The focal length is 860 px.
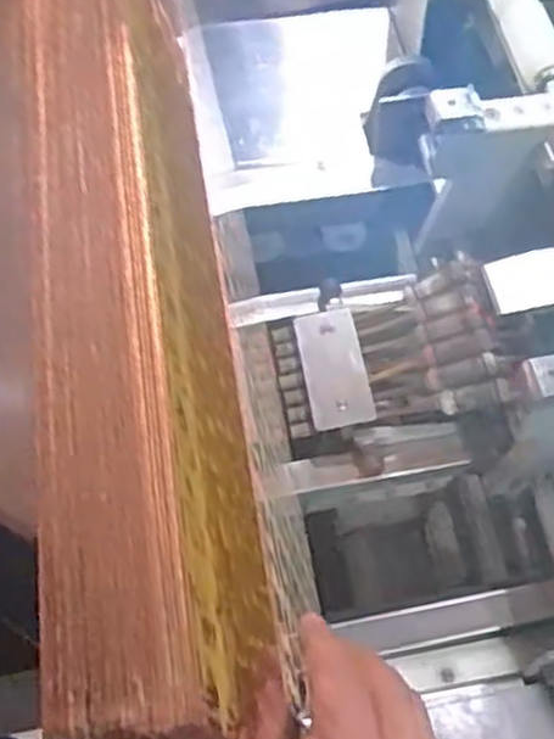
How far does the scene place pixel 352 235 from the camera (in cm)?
94.3

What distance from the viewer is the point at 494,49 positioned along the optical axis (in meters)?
0.97

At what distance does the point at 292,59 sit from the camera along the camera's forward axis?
103.1cm

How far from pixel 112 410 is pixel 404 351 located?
0.47 metres

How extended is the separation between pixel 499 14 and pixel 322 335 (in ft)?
1.20

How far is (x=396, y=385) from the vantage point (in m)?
0.79

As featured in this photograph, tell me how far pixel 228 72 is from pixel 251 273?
0.26m

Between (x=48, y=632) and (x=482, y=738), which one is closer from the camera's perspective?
(x=48, y=632)

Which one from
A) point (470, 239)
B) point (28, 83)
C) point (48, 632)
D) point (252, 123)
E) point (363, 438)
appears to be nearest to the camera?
point (48, 632)

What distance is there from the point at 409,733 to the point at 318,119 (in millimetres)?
762

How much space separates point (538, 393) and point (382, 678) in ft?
0.94

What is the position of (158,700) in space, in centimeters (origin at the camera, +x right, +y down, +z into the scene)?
(-4.0, 11.3, 30.8)

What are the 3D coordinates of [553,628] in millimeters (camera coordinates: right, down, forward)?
(227, 212, 709)

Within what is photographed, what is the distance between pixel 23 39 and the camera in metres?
0.46

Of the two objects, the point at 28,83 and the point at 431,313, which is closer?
the point at 28,83

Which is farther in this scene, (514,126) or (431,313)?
(431,313)

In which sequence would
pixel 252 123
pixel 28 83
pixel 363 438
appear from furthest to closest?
pixel 252 123 > pixel 363 438 > pixel 28 83

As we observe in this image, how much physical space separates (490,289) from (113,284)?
0.41 meters

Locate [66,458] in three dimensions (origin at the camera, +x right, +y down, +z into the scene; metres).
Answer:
(-0.083, 0.035, 0.349)

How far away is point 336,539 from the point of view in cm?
89.5

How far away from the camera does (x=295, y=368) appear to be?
797 millimetres

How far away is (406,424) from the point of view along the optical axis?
0.78 meters

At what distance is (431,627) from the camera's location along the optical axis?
28.01 inches
